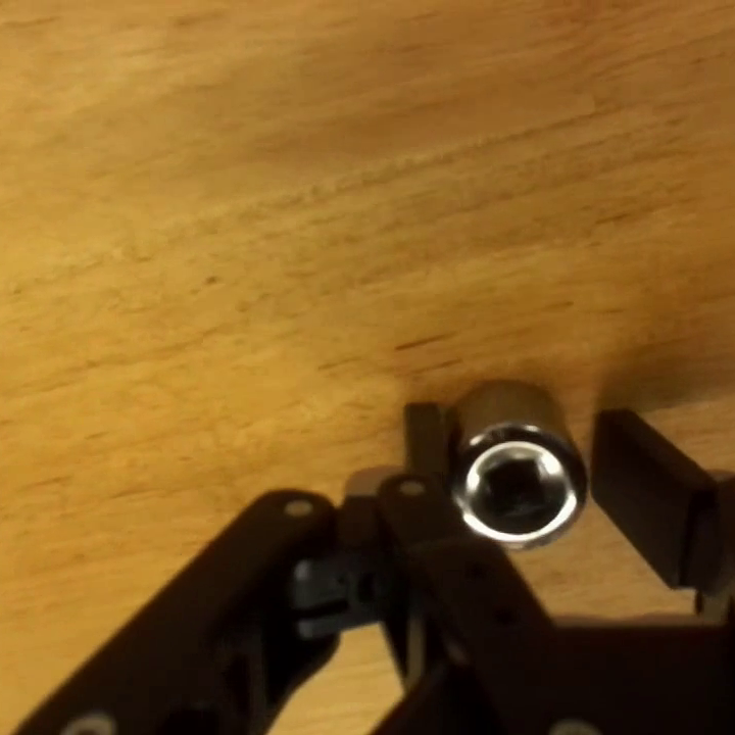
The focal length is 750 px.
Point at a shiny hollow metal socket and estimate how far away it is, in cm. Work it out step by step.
Pixel: (519, 486)
Edges: (478, 385), (544, 544)
Size in the image = √((544 − 478)² + (544 − 385)²) = 172 px
Physical size ≈ 3.6 cm
Depth = focal length × physical size / size in the image = 750 × 3.6 / 172 = 15.7 cm
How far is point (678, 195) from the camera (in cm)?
15.2
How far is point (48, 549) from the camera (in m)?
0.19
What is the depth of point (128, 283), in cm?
16.7
